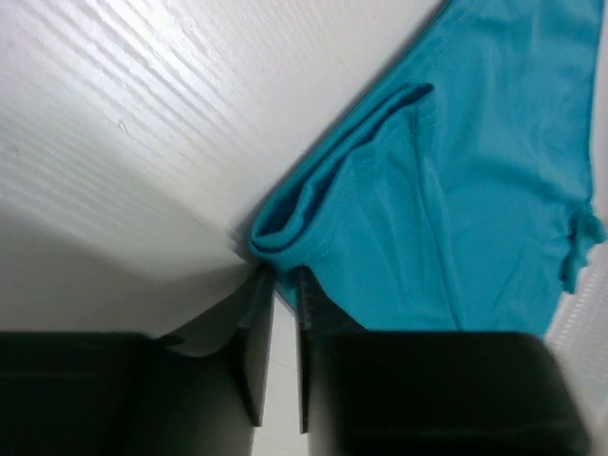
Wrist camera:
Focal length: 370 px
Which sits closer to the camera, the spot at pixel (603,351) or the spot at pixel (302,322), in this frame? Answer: the spot at pixel (302,322)
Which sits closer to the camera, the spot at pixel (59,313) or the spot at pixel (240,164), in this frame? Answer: the spot at pixel (59,313)
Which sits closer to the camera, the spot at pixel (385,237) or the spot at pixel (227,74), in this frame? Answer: the spot at pixel (227,74)
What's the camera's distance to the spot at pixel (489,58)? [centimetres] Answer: 20.6 cm
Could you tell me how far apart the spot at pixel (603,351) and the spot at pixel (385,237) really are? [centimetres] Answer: 81.2 cm
